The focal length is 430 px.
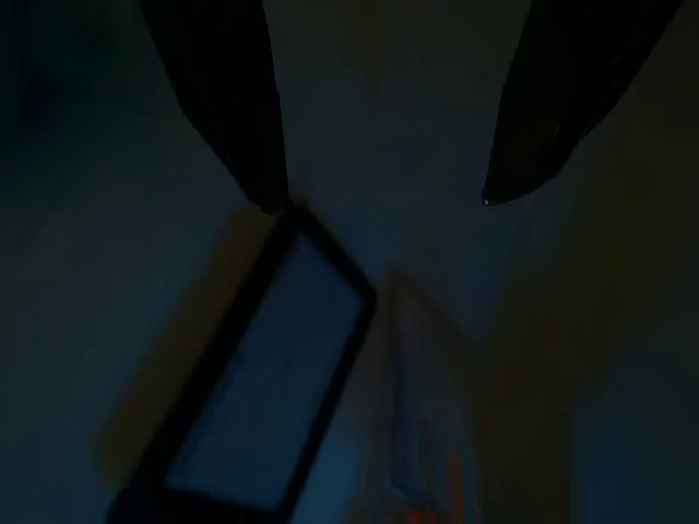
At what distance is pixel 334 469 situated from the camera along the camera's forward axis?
0.187 meters

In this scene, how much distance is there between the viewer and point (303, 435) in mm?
178

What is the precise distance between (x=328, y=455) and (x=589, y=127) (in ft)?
0.539

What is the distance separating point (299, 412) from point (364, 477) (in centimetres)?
4.9

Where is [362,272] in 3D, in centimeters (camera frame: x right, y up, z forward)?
(0.4, -0.7, 20.7)

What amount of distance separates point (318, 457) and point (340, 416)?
1.9 cm

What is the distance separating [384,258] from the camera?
0.217 m

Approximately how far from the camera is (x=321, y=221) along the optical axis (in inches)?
7.64

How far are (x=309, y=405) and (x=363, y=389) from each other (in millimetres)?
30

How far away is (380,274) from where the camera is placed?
0.214 meters

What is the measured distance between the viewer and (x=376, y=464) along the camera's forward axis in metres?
0.200

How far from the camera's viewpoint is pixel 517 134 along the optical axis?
0.087 m

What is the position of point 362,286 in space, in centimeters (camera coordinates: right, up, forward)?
(0.4, -1.3, 20.6)

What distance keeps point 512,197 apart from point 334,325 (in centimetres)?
11.8

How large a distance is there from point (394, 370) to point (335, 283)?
0.055 meters

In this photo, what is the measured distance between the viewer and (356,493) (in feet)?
0.632

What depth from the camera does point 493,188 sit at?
9.8 cm

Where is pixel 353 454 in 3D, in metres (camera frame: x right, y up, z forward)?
(0.000, -0.088, 0.193)
